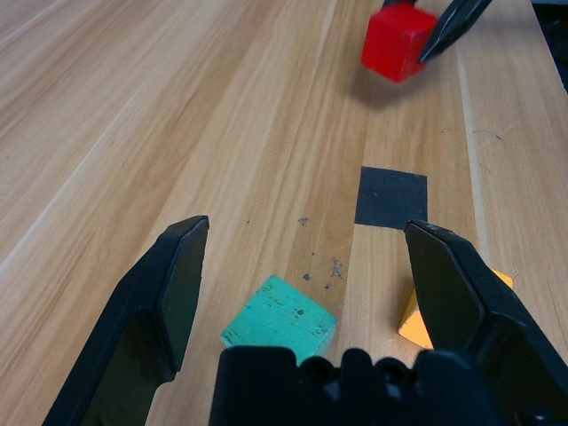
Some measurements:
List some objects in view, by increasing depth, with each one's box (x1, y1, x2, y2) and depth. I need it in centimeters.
1. green wooden cube: [221, 275, 336, 364]; 16.8 cm
2. yellow wooden block: [398, 270, 513, 349]; 18.5 cm
3. black square patch: [355, 167, 428, 230]; 25.8 cm

